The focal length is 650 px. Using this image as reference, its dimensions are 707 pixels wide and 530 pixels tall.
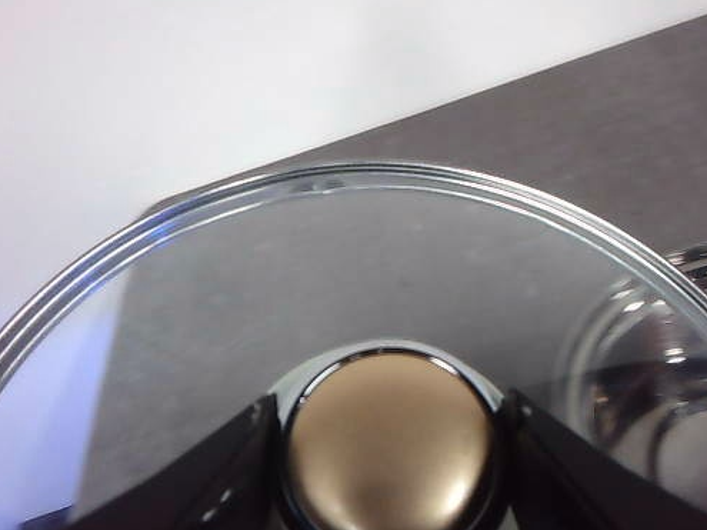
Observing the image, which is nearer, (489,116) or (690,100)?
(690,100)

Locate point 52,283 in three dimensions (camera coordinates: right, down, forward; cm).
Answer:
(-8.3, 0.5, 18.5)

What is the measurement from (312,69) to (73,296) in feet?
2.187

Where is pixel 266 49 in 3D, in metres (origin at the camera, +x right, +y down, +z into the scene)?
(-0.102, -0.254, 0.781)

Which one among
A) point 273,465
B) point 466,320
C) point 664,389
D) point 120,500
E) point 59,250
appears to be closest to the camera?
point 120,500

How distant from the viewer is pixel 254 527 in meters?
0.108

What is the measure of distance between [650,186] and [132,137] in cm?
61.6

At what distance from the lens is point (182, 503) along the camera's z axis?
0.287 feet

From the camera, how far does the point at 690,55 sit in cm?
78.1

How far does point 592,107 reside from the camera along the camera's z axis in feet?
2.534

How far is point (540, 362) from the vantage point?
1.654 ft

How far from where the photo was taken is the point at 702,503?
1.127 ft

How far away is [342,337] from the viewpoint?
61.4cm

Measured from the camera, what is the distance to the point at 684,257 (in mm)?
408

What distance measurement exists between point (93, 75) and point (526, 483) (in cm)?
79.0

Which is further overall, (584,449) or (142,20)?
(142,20)

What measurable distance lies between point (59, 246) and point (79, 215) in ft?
0.212

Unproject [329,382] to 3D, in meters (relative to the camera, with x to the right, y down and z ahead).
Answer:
(-0.004, 0.021, 0.117)

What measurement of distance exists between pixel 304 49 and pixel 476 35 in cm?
20.8

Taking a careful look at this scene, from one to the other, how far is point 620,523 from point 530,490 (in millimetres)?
27

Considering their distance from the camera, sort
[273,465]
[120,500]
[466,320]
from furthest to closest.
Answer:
[466,320], [273,465], [120,500]

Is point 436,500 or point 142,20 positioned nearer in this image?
point 436,500

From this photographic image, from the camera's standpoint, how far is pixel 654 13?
791 millimetres
